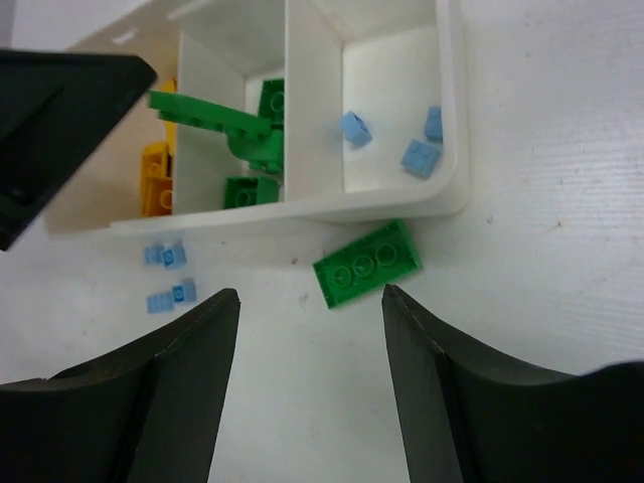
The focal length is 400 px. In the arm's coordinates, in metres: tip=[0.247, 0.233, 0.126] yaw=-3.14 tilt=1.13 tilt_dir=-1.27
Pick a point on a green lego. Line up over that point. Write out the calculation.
Green lego: pixel (367, 264)
Where the gripper would land: (407, 300)
Gap right in the picture ≈ -0.019 m
Gap up in the picture ≈ 0.022 m
Picture right, in the arm's axes = (cos(yaw), sin(yaw)) = (cos(-3.14), sin(-3.14)) = (-1.000, -0.002)
Picture up, in the arm's axes = (-sin(yaw), cos(yaw)) = (0.002, -1.000)
Move = gap right × picture right + gap up × picture up = -0.019 × (-1.000, -0.002) + 0.022 × (0.002, -1.000) = (0.019, -0.022) m
Target = tip + move = (0.247, 0.233) + (0.019, -0.022) = (0.266, 0.211) m
Length of the move = √(0.019² + (-0.022)²) = 0.029 m
Lined up to begin with (within 0.02 m)? 0.029 ≥ 0.02, so no
